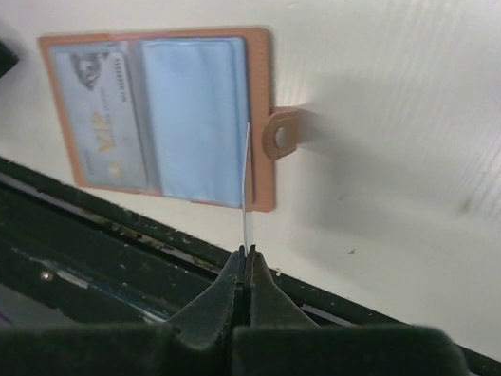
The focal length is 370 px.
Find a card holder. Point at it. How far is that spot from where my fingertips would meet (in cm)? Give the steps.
Where the fingertips would meet: at (248, 259), depth ≈ 14.9 cm
Card holder: at (158, 108), depth ≈ 22.8 cm
Ahead = object depth − fingertip depth = 22.8 − 14.9 = 7.9 cm
Right of the fingertips ≈ -5.8 cm
Down from the fingertips ≈ -8.2 cm
Distance = √(ahead² + right² + down²) = √(7.9² + (-5.8)² + (-8.2)²) = 12.8 cm
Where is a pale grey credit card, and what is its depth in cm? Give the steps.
Location: (93, 77)
Edges: (86, 45), (116, 186)
Span in the image = √((116 − 86)² + (186 − 45)²) = 144 px
True span ≈ 9.6 cm
Depth = focal length × true span / span in the image = 370 × 9.6 / 144 = 24.7 cm
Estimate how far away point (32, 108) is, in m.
0.272
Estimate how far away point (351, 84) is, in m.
0.184
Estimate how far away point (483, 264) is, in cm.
19.9
